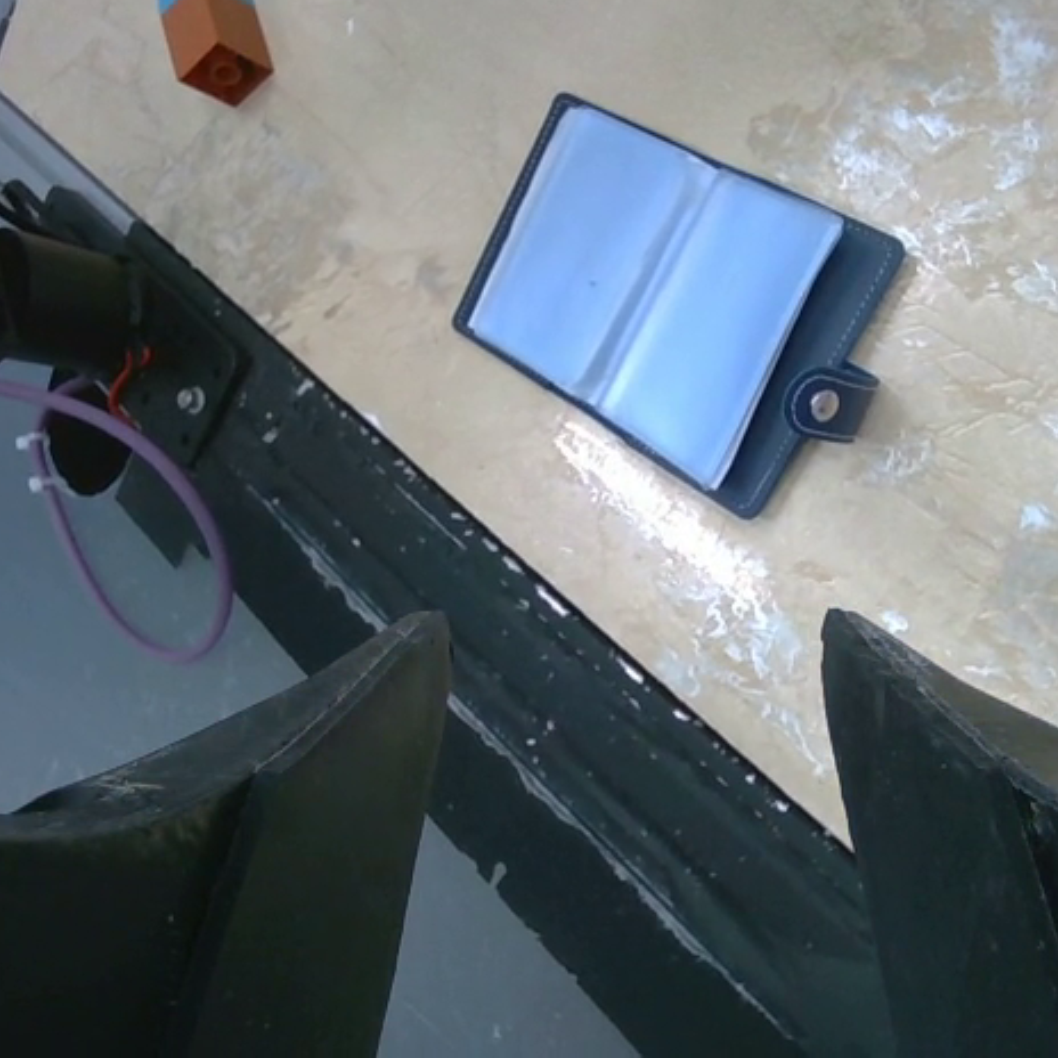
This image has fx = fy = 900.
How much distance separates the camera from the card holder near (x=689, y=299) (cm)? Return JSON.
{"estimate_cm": 31.0}
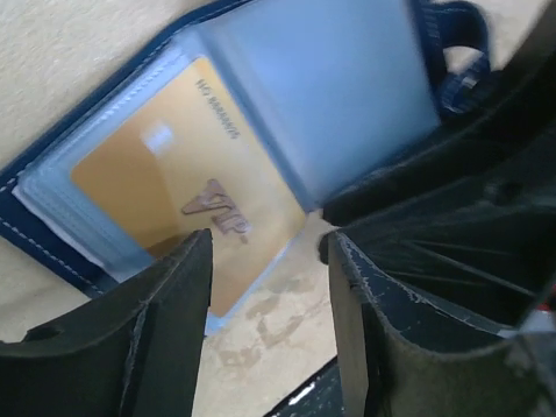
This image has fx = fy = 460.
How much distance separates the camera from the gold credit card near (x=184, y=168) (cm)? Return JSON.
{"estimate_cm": 14.7}
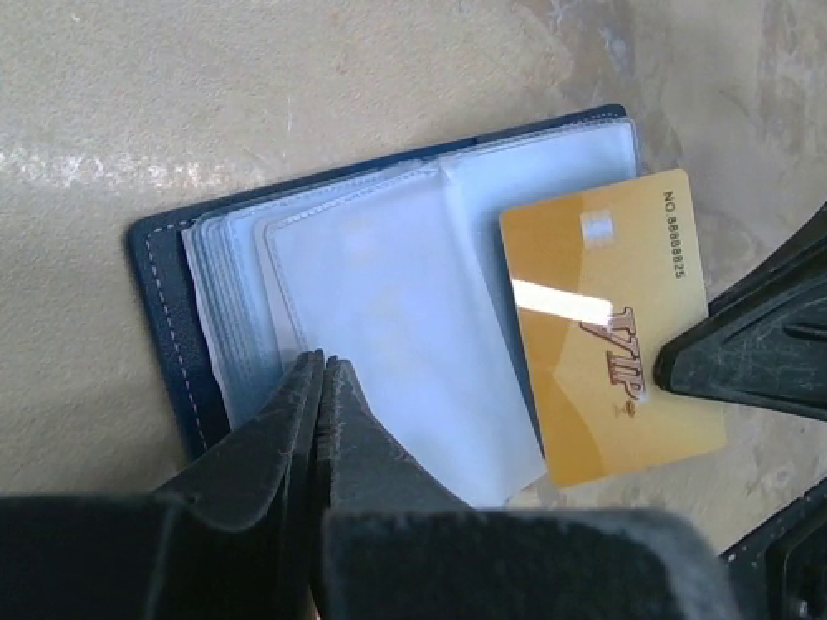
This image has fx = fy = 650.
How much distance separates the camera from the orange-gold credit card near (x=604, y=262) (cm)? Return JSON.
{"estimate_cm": 17.9}
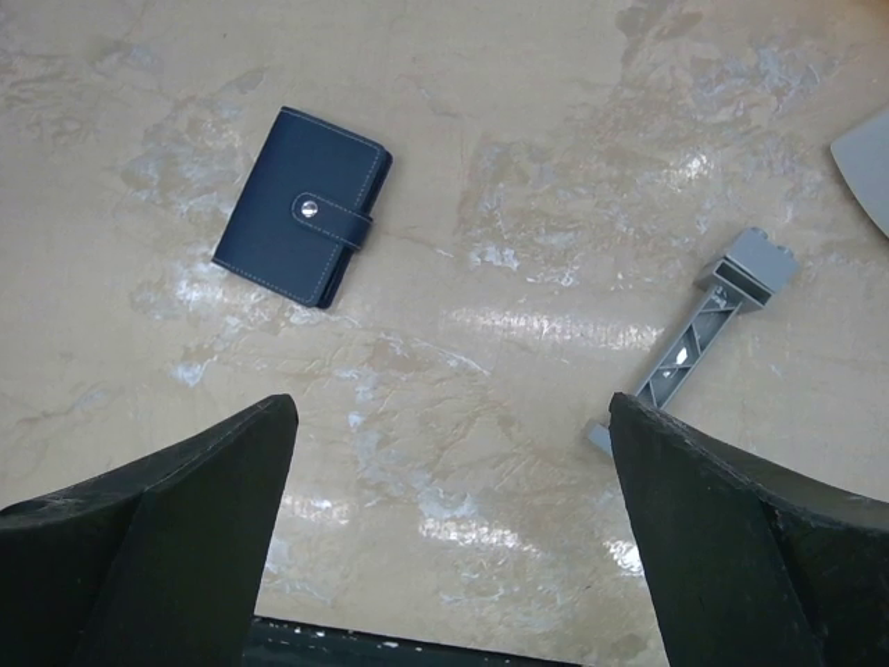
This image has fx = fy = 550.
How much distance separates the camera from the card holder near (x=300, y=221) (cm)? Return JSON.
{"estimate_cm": 31.3}
